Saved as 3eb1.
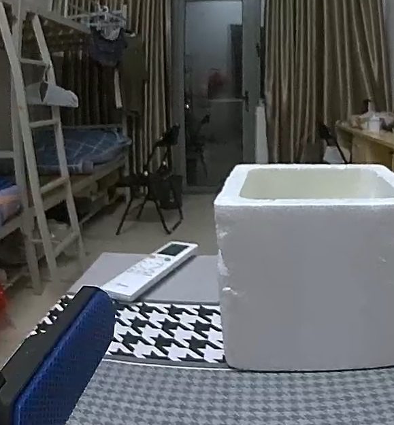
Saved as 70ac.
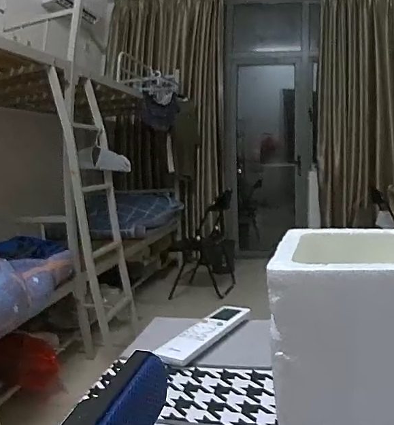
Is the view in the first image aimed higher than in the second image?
no

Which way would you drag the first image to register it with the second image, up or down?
down

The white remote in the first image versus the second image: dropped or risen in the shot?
risen

